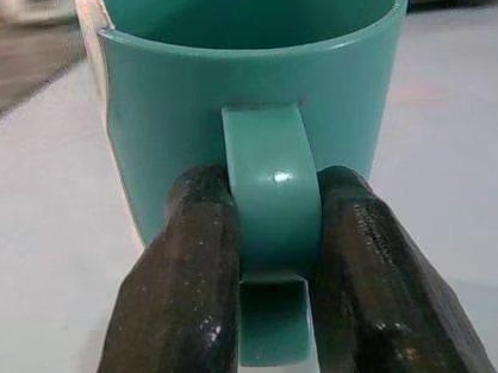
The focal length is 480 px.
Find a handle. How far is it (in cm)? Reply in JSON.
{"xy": [269, 157], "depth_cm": 8.3}
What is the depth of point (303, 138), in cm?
8.6
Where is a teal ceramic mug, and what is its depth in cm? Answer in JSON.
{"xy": [246, 62], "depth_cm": 8.9}
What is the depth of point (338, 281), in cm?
6.7
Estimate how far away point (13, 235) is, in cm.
29.2
